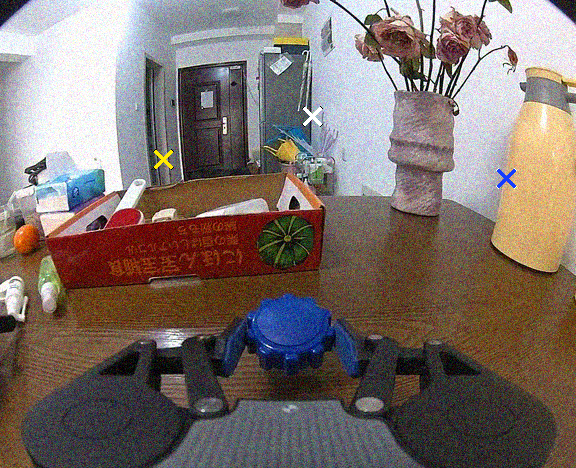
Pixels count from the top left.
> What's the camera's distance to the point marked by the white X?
275.9 cm.
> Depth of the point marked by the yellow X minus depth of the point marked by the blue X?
333.7 cm.
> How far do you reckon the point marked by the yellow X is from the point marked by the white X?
229.5 cm.
